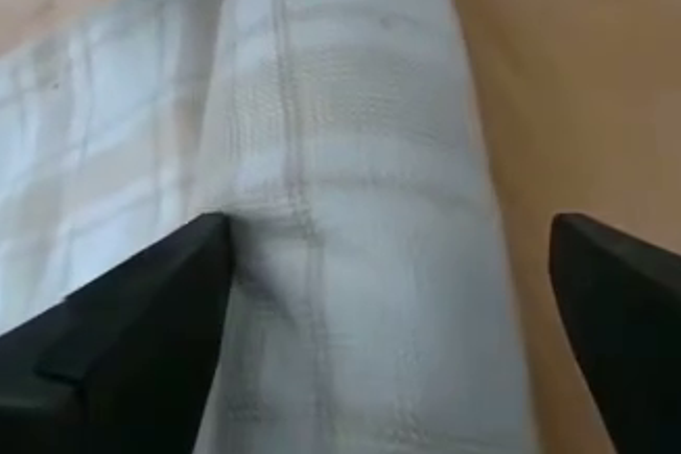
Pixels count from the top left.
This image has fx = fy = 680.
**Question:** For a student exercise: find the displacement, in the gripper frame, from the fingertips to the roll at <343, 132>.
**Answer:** Roughly 7 mm to the left, 16 mm up and 15 mm forward.

